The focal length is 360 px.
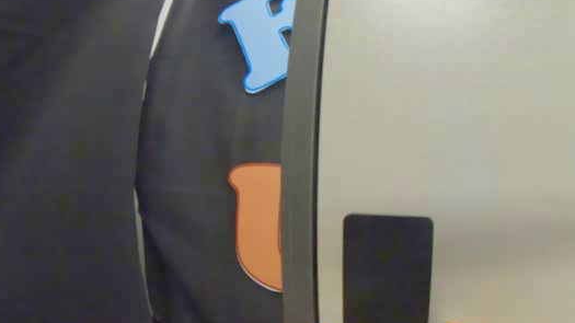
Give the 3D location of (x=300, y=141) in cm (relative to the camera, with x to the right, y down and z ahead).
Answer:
(0.5, -1.0, 15.1)

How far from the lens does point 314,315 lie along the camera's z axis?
5.35 inches

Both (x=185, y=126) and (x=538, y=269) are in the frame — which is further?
(x=185, y=126)

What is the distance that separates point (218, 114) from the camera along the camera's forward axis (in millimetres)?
790

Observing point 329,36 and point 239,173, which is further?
point 239,173

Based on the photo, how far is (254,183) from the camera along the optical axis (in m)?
0.706

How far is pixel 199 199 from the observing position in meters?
0.766

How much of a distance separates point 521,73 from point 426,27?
4.5cm

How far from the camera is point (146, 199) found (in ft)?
2.619

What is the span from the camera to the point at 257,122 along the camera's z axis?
747mm

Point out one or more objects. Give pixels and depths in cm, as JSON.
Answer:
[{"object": "cabinet door", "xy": [551, 66], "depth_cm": 10.5}]

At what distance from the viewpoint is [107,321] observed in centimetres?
66.0

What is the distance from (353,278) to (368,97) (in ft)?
0.265

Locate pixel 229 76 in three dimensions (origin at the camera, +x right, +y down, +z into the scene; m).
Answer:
(-0.143, -0.226, 0.803)

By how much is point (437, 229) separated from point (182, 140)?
29.36 inches

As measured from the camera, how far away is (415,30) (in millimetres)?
131

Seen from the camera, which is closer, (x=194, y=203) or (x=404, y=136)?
(x=404, y=136)

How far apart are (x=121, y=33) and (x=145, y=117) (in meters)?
0.272
